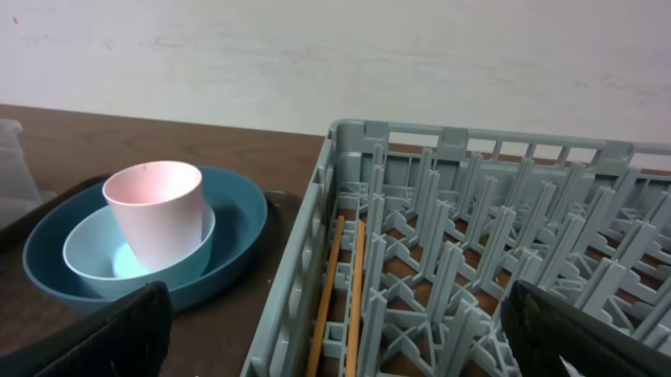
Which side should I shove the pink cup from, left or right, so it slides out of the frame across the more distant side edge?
left

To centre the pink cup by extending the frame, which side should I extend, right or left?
left

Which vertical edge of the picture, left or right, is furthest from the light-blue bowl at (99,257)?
right

